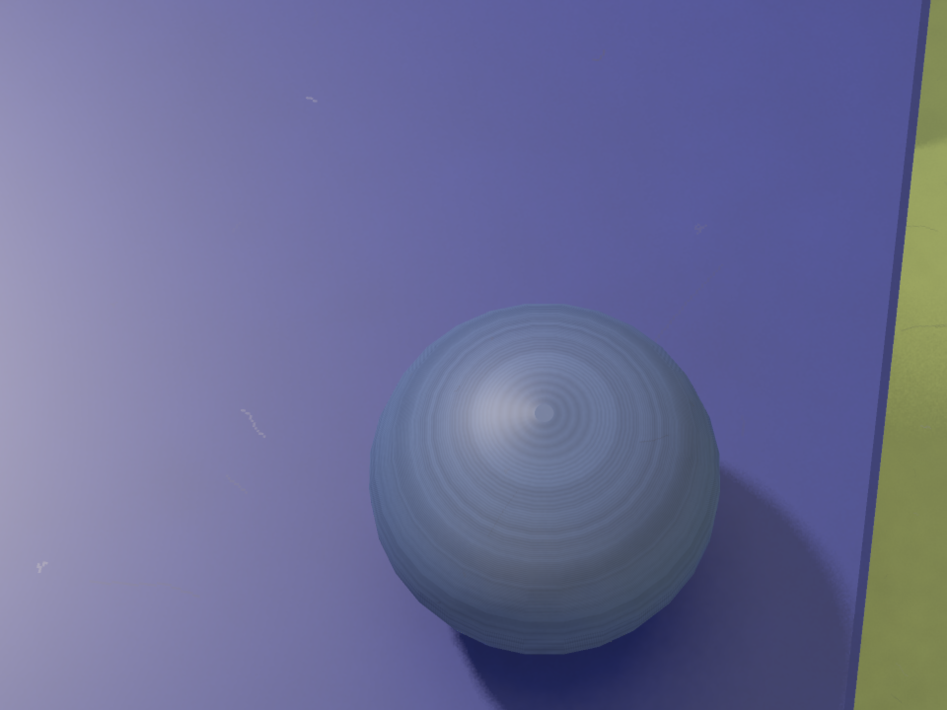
What distance separates the ball at <545, 478> from the camera?
Answer:
56.7 centimeters, roughly.
Say the depth of the spot at <644, 401>.
Answer:
The camera is 57.7 centimeters from the spot at <644, 401>.
Depth to the spot at <502, 663>, please.
Answer:
Roughly 62.1 centimeters from the viewpoint.
What's the camera's distance to the spot at <501, 514>?
Answer:
Maybe 56.9 centimeters.
Please tell me the depth of the spot at <528, 417> as seen from the camera.
Answer:
That's 57.0 centimeters.
Between the spot at <773, 546> and the spot at <290, 682>, how far is it?
Answer:
Close to 10.0 centimeters.
How far away does the spot at <773, 546> sit from the point where this was shot?
Answer:
I'd say 62.9 centimeters.
